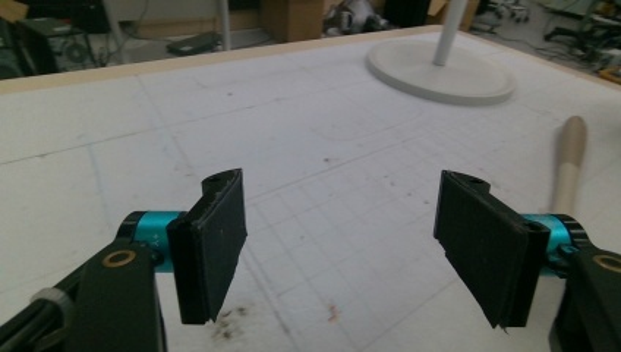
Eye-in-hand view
The distance between the lens and the spot at pixel (107, 276) is 6.0 cm.
The spot at pixel (25, 304) and the spot at pixel (148, 294) are 16.8 cm apart.
Of the spot at pixel (106, 198) and the spot at pixel (25, 304), the one with the larger depth is the spot at pixel (106, 198).
The spot at pixel (148, 294) sits 5.5 cm from the camera.
The front-to-back separation from the spot at pixel (192, 175) back to the spot at pixel (530, 41) is 281.7 cm.
